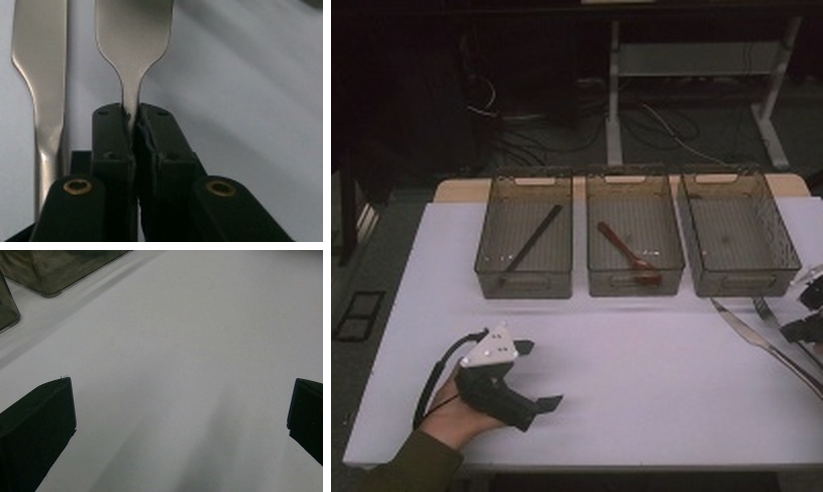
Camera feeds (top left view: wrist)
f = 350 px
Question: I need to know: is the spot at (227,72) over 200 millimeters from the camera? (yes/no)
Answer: no

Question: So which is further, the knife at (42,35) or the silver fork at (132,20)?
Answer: The knife is the farther one.

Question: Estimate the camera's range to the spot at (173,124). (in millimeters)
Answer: It's roughly 90 millimeters from the lens.

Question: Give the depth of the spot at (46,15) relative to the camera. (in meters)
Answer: The depth is 0.123 meters.

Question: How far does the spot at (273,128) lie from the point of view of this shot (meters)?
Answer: Maybe 0.133 meters.

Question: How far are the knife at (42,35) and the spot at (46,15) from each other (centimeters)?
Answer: Roughly 0.8 centimeters.

